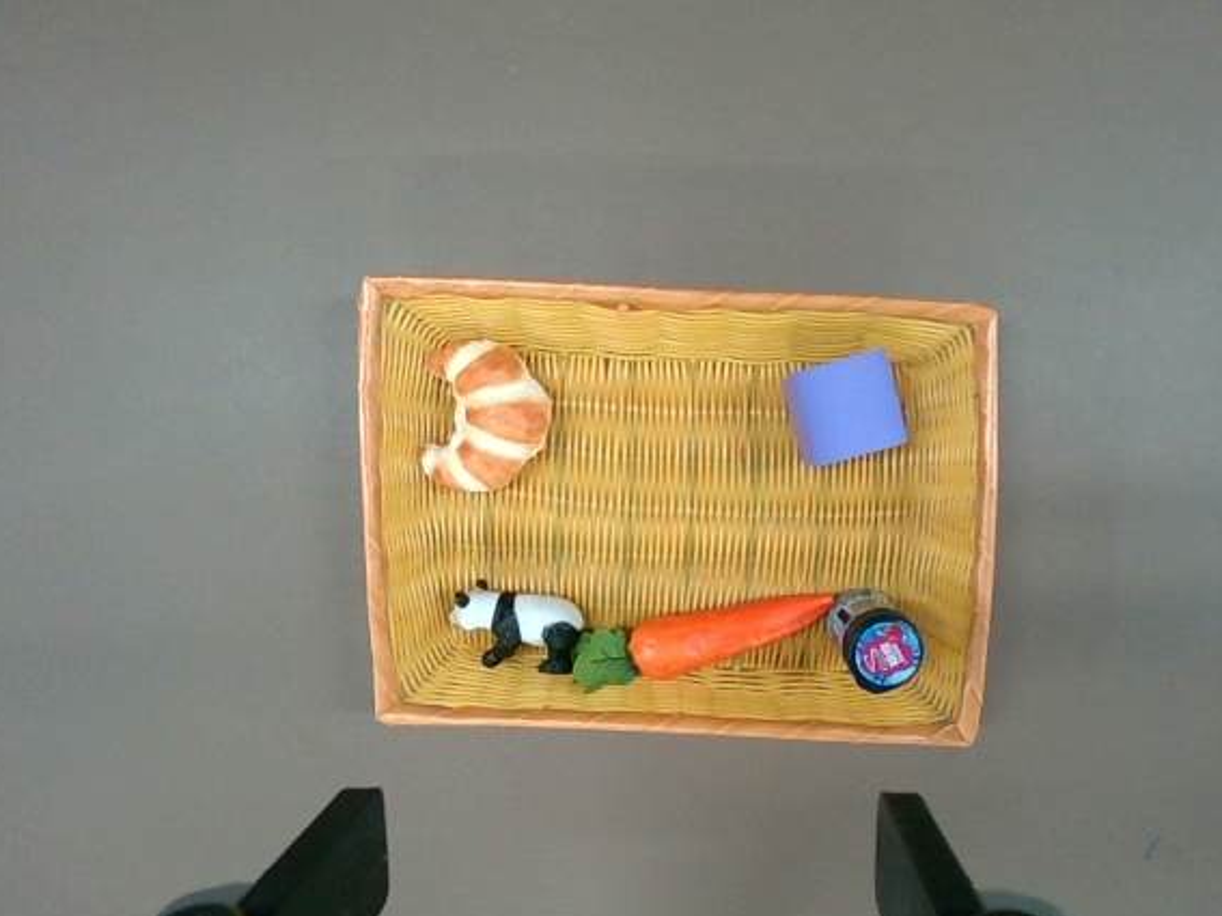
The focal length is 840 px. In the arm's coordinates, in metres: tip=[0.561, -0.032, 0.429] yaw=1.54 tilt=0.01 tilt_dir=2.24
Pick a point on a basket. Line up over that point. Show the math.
Basket: pixel (669, 496)
Going straight down, the gripper lands at: (664, 566)
Error right in the image: about 0.004 m
Error up in the image: about 0.048 m
Image right, in the arm's axes = (cos(yaw), sin(yaw)) = (cos(1.54), sin(1.54)) = (0.031, 1.000)
Image up, in the arm's axes = (-sin(yaw), cos(yaw)) = (-1.000, 0.031)
Move = error right * image right + error up * image up = 0.004 * (0.031, 1.000) + 0.048 * (-1.000, 0.031) = (-0.048, 0.005) m
Target = tip + move = (0.561, -0.032) + (-0.048, 0.005) = (0.513, -0.027) m
Length of the move = sqrt((-0.048)^2 + 0.005^2) = 0.048 m
Already lined up (within 0.02 m)? 0.048 >= 0.02, so no
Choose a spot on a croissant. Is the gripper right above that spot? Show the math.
Croissant: pixel (501, 404)
Going straight down, the gripper lands at: (664, 566)
Error right in the image: about -0.101 m
Error up in the image: about 0.111 m
Image right, in the arm's axes = (cos(yaw), sin(yaw)) = (cos(1.54), sin(1.54)) = (0.031, 1.000)
Image up, in the arm's axes = (-sin(yaw), cos(yaw)) = (-1.000, 0.031)
Move = error right * image right + error up * image up = -0.101 * (0.031, 1.000) + 0.111 * (-1.000, 0.031) = (-0.114, -0.098) m
Target = tip + move = (0.561, -0.032) + (-0.114, -0.098) = (0.447, -0.130) m
Length of the move = sqrt((-0.114)^2 + (-0.098)^2) = 0.150 m
Lined up (within 0.02 m)? 0.150 >= 0.02, so no
